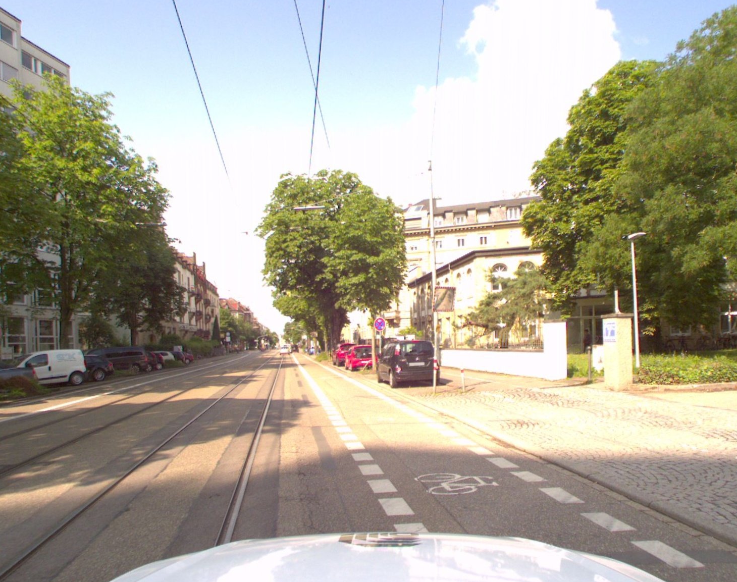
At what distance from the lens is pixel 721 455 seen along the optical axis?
6.15m

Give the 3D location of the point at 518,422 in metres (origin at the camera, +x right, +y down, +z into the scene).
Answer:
(3.05, 2.65, 9.70)

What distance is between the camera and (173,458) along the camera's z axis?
261 inches

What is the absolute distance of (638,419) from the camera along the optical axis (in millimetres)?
9039

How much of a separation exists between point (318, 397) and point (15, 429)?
24.6 feet

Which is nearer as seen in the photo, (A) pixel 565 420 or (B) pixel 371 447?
(B) pixel 371 447

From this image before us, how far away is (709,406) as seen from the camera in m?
9.90

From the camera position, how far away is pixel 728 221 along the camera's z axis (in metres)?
18.1

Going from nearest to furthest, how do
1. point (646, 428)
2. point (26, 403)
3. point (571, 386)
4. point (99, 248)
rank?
point (646, 428), point (571, 386), point (26, 403), point (99, 248)

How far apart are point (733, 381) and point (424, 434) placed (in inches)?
362

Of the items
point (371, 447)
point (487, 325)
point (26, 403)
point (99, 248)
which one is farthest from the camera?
point (487, 325)

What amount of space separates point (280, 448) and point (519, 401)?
285 inches

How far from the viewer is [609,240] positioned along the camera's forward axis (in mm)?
21789

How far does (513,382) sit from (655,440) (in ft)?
30.7

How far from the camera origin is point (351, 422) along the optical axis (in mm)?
9703

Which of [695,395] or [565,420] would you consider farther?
[695,395]

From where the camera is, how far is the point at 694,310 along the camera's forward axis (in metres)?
21.7

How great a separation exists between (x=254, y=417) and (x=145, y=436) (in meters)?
2.48

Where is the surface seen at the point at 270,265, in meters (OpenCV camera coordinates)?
(-7.77, -1.88, 39.36)

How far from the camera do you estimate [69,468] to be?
6246 mm

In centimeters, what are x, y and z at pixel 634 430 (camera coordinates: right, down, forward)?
(453, 235, 808)

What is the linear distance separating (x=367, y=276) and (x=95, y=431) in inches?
681

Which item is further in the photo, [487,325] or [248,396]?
[487,325]
